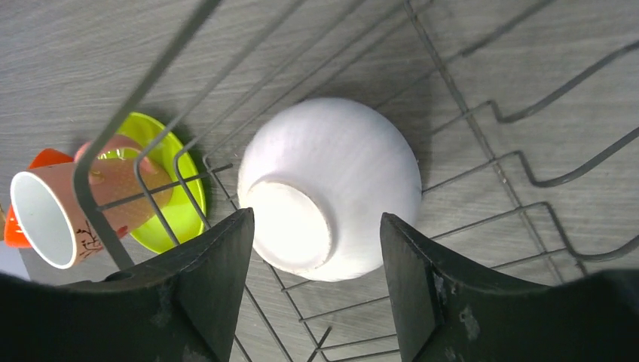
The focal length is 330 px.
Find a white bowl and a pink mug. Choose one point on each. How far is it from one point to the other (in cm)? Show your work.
White bowl: at (329, 171), depth ≈ 15.6 cm
Pink mug: at (60, 234), depth ≈ 27.5 cm
Offset in the image plane ≈ 23.1 cm
Depth offset = 27.5 - 15.6 = 11.9 cm
Distance = sqrt(offset in the image plane^2 + depth offset^2) = sqrt(23.1^2 + 11.9^2) = 26.0 cm
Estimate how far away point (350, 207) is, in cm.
15.7
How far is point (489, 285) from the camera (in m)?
0.068
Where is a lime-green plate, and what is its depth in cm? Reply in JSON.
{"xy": [140, 127], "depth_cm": 30.8}
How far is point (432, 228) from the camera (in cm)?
22.9
